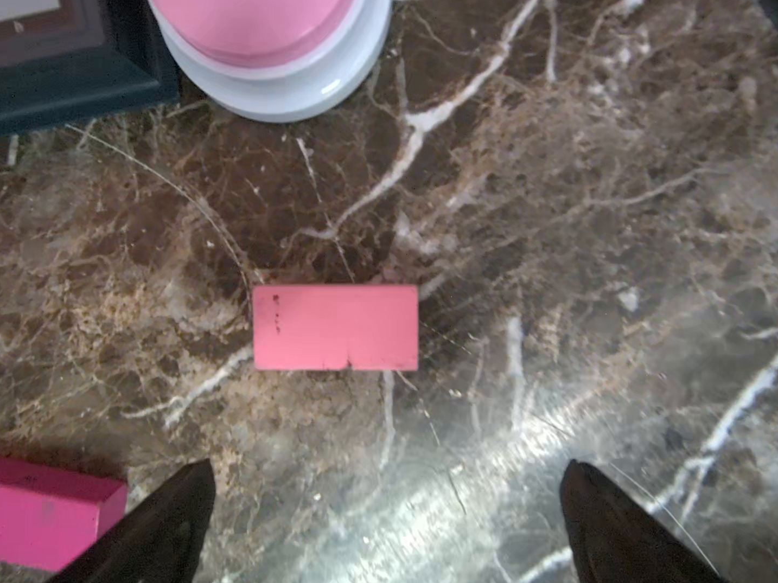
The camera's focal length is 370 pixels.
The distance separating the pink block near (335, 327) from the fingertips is 53 millimetres.
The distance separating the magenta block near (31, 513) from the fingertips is 148 millimetres.
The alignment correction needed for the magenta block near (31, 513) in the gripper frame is 136 millimetres to the left and 52 millimetres down.
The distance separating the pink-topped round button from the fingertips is 131 millimetres.
